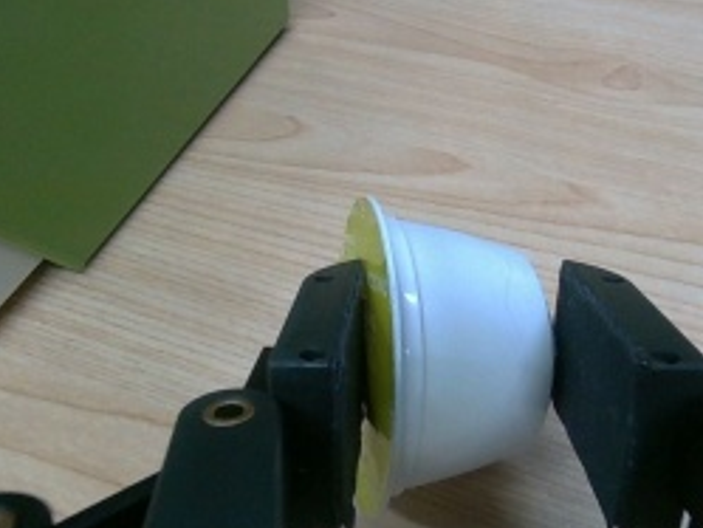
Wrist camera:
1. How much distance separates the camera from the yellow-green foil lid seen at [379, 323]?
The camera is 8.9 cm from the yellow-green foil lid seen at [379, 323].
2. Estimate depth: the point at [616, 405].
Approximately 7.2 cm.
3. Who's closer to the camera, the point at [119, 481] or the point at [230, 427]?
It looks like the point at [230, 427] is nearer.
4. Along the optical axis, what's the offset from the point at [263, 461] to the point at [526, 103]?
That's about 13.1 cm.
5. 20 cm: is the point at [142, 334] farther than that from the camera?
no
